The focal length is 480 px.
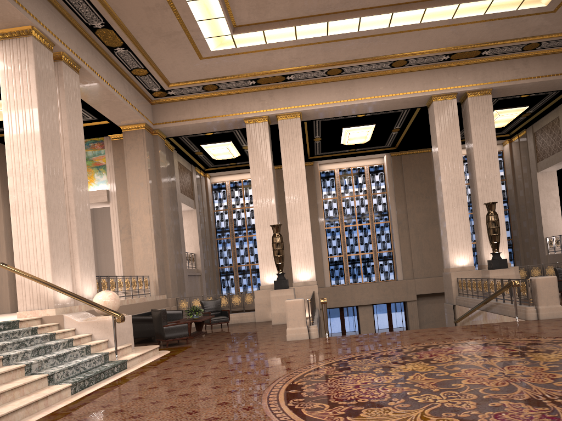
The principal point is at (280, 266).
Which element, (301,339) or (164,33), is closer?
(301,339)

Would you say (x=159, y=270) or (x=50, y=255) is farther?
(x=159, y=270)

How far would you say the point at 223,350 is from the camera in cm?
920

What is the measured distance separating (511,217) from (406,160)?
209 inches

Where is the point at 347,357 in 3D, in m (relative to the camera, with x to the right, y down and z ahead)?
(0.98, 1.36, 7.19)

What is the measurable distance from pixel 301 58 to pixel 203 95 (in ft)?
11.2

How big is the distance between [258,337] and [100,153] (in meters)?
8.92

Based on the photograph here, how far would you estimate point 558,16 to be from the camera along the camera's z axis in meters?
12.4

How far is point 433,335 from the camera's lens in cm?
853

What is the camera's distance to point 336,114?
1553 centimetres

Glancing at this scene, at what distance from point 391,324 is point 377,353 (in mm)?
14633

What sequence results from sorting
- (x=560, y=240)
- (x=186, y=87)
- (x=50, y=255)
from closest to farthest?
(x=50, y=255) → (x=186, y=87) → (x=560, y=240)

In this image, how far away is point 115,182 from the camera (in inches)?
610

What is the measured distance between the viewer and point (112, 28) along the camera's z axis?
35.7ft

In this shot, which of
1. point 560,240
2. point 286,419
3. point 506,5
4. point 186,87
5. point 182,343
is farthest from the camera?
point 560,240

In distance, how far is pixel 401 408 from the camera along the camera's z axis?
14.2ft

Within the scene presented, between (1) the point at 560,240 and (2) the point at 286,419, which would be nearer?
(2) the point at 286,419

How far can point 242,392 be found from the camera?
5473mm

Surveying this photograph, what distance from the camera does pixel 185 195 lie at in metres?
18.9

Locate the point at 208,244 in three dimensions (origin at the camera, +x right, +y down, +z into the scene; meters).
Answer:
(-3.23, -0.95, 21.65)

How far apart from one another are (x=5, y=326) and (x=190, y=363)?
3.04m

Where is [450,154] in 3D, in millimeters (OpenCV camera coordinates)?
(5126, -3384, 14639)

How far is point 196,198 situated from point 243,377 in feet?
49.0
